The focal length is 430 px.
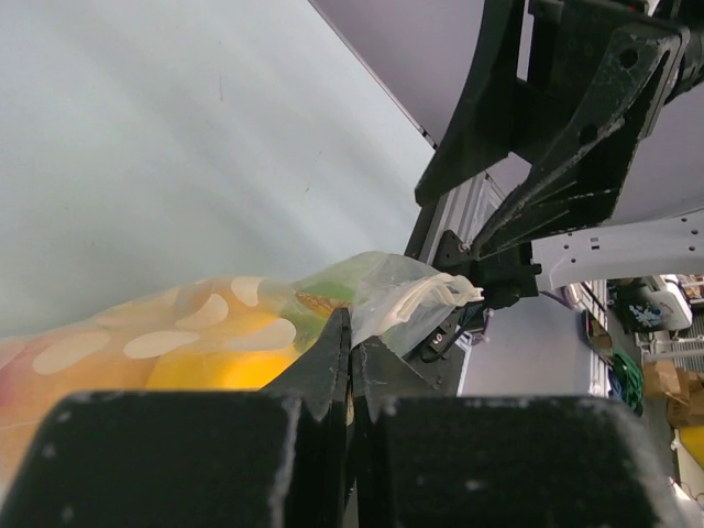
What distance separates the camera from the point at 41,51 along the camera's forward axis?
358mm

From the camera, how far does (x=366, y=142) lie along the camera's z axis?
0.616 metres

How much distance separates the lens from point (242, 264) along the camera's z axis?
16.66 inches

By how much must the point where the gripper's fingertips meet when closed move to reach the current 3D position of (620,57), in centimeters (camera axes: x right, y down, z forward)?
(11.6, -10.4, 3.2)

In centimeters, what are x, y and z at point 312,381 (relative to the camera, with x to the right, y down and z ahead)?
(-0.8, 2.4, 8.6)

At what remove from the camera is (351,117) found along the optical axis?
60.8cm

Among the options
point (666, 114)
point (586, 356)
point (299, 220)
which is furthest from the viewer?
point (586, 356)

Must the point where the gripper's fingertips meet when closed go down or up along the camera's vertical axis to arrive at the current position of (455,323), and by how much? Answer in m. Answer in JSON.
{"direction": "down", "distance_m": 0.069}

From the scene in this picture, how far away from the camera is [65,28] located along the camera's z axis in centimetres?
37.7

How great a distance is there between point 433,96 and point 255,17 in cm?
33.4

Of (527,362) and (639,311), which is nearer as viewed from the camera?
(527,362)

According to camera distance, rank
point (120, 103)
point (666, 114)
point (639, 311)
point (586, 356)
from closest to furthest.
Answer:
1. point (120, 103)
2. point (666, 114)
3. point (586, 356)
4. point (639, 311)

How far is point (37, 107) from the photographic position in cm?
34.2

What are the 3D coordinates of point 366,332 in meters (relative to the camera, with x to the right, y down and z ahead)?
(0.004, 0.020, 0.119)

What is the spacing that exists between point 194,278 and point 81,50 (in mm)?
225

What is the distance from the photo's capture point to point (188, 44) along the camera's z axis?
1.502 feet

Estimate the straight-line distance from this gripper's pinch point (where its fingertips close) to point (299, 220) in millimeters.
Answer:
350

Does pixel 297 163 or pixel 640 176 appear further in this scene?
pixel 640 176

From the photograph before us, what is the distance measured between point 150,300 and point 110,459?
0.347 m

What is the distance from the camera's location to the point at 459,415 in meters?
0.033

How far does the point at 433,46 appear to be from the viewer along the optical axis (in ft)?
2.245

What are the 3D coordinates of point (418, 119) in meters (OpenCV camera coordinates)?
(0.120, -0.258, 0.785)

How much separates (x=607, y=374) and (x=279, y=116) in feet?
2.919

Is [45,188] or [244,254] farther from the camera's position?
[244,254]

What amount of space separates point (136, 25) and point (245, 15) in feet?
0.490

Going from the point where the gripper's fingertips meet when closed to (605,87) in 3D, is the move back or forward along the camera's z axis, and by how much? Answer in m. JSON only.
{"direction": "forward", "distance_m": 0.038}
